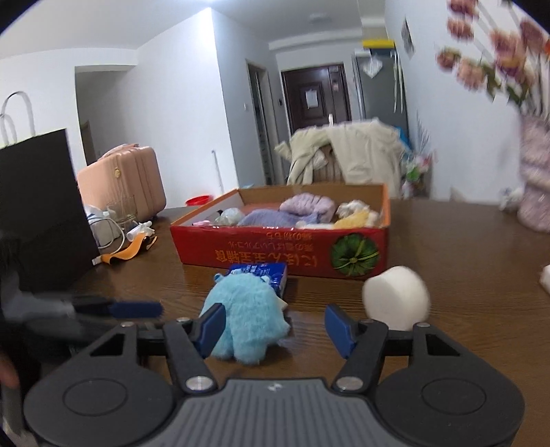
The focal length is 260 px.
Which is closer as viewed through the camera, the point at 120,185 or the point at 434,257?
the point at 434,257

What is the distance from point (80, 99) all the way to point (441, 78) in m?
5.277

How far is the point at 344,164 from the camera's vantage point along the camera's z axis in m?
1.042

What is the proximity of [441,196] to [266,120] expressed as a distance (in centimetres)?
324.9

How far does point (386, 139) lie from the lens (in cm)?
92.7

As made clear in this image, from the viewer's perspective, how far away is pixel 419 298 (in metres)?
0.187

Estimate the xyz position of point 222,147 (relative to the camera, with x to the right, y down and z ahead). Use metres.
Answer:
(-0.626, -1.164, 2.757)

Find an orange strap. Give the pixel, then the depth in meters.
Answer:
(132, 249), 0.498 meters

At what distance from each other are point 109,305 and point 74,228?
37.4 cm

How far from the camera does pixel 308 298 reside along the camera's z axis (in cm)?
29.0

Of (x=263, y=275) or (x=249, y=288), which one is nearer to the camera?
(x=249, y=288)

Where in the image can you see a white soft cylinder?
(395,297)

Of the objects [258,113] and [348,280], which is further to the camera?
[258,113]

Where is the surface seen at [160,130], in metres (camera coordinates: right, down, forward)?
(-1.554, -1.565, 2.898)

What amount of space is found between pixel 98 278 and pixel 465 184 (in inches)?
56.19

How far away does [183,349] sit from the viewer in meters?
0.073

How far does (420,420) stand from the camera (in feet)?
0.123

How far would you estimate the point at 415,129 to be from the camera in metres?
2.022

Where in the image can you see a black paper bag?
(38, 206)

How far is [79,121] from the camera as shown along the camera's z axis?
327.4 cm
